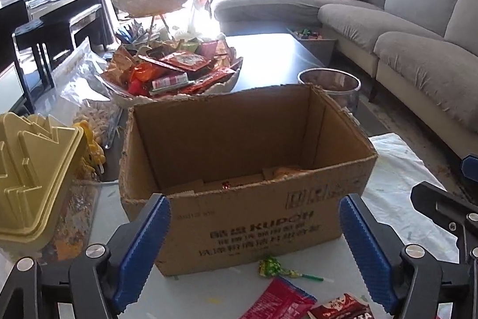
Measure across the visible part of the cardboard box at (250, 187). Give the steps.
Actual span ≈ 19.6 cm
Opposite edges: (236, 92), (261, 257)
Span in pixels = √((261 − 236)² + (257 − 92)²) = 167 px
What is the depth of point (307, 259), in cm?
29.8
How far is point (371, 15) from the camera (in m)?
1.44
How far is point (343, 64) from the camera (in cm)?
175.9
